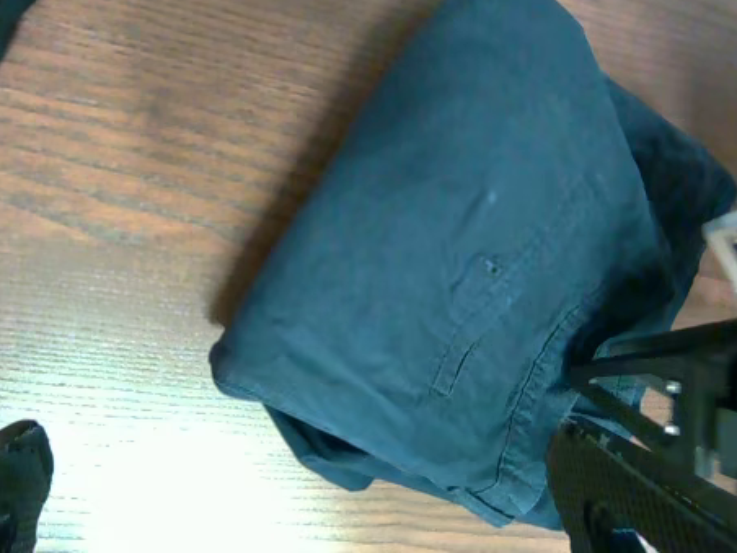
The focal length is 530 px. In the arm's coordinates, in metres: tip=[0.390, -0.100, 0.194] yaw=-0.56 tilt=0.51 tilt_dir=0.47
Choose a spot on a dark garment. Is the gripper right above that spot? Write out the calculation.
Dark garment: pixel (498, 286)
Going straight down, the gripper lands at: (196, 312)
Offset right in the picture ≈ 0.158 m
Offset up in the picture ≈ 0.015 m
Picture right, in the arm's axes = (cos(yaw), sin(yaw)) = (cos(-0.56), sin(-0.56)) = (0.847, -0.531)
Picture up, in the arm's axes = (-sin(yaw), cos(yaw)) = (0.531, 0.847)
Move = offset right × picture right + offset up × picture up = 0.158 × (0.847, -0.531) + 0.015 × (0.531, 0.847) = (0.142, -0.071) m
Goal = tip + move = (0.390, -0.100) + (0.142, -0.071) = (0.532, -0.171) m
Distance to move = √(0.142² + (-0.071)²) = 0.159 m
Lined up (within 0.02 m)? 0.159 ≥ 0.02, so no
